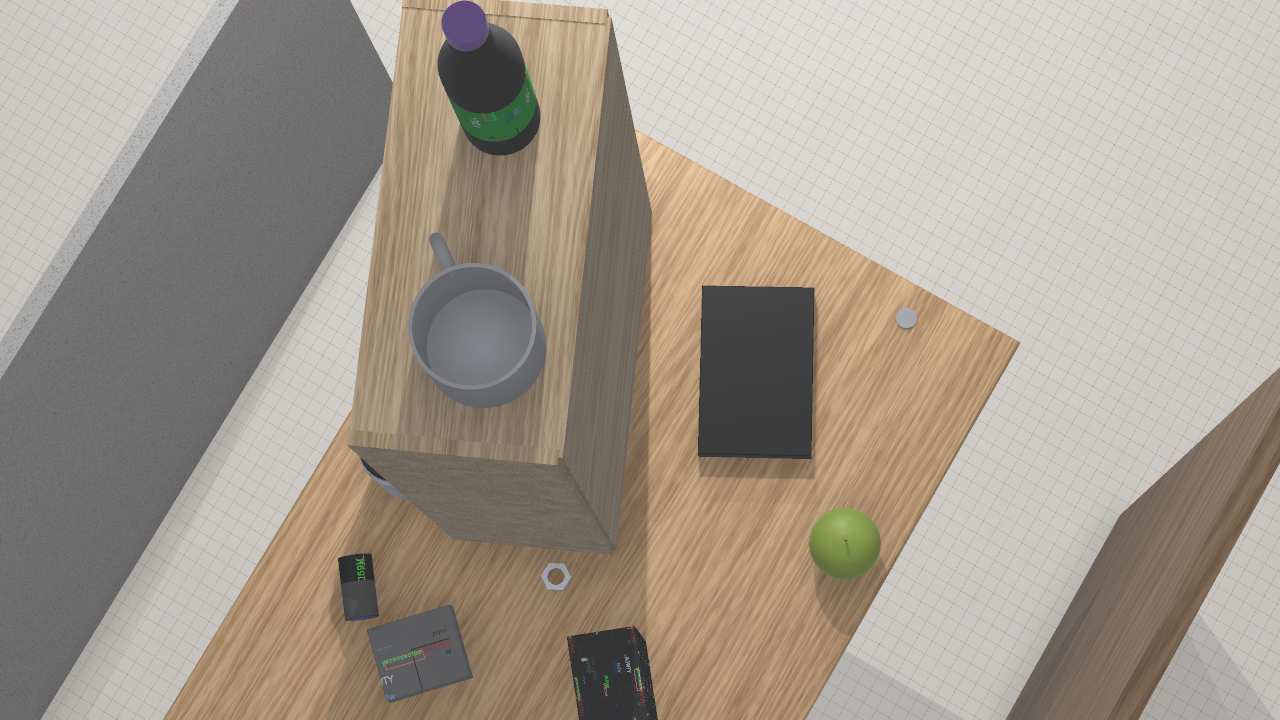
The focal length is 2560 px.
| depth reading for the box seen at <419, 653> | 2.46 meters |
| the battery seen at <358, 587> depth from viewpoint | 2.47 meters |
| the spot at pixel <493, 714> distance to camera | 2.47 meters |
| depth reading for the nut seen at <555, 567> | 2.48 meters |
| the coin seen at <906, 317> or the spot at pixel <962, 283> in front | the coin seen at <906, 317> |
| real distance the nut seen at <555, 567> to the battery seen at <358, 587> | 0.19 meters |
